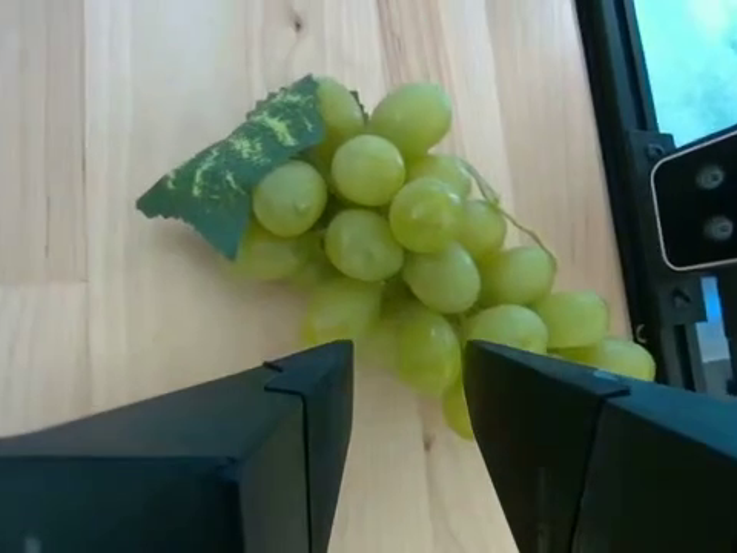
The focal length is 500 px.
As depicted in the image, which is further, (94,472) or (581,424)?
(581,424)

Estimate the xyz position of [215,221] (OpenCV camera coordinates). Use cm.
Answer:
(-3.6, -1.3, 11.8)

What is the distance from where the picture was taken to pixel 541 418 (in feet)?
0.246

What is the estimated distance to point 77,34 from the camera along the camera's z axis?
140 mm

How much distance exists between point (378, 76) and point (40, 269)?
0.119 m

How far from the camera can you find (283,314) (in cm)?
14.2

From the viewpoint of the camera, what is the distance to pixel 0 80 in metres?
0.130

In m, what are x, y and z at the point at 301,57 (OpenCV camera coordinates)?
(-0.022, -0.072, 0.163)

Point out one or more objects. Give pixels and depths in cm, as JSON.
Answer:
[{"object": "leaf", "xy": [232, 160], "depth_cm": 11.6}]

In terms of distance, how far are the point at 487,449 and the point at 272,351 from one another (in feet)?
0.220

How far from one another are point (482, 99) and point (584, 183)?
0.052m

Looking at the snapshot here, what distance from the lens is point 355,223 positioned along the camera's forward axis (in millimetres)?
124

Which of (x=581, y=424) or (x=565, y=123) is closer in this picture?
(x=581, y=424)

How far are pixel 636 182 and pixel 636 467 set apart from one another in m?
0.174

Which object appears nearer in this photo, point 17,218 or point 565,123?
point 17,218

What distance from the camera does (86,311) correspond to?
0.125 m

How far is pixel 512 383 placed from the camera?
0.084m

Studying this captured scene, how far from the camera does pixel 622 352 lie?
0.140 m
